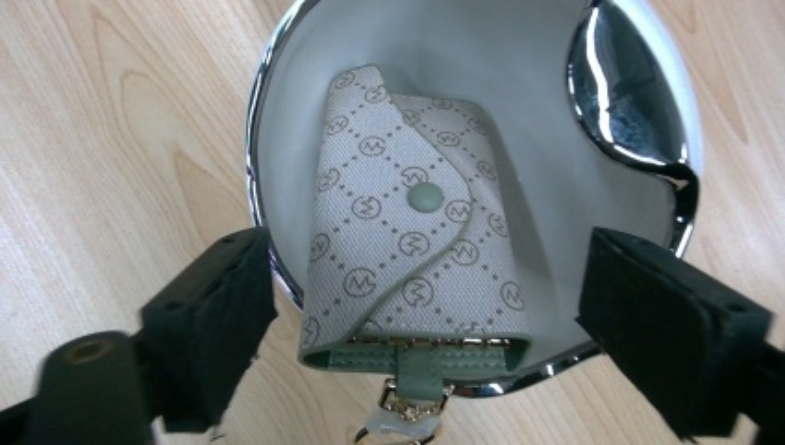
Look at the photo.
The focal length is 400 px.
Query: Determine the physical width of the grey patterned pouch. Answer in a sentence.
Result: The grey patterned pouch has a width of 5.8 centimetres.
Query: How far is the grey patterned pouch from where the picture was taken? Answer in a sentence.
Result: Seen from the camera, the grey patterned pouch lies at a depth of 10.5 centimetres.
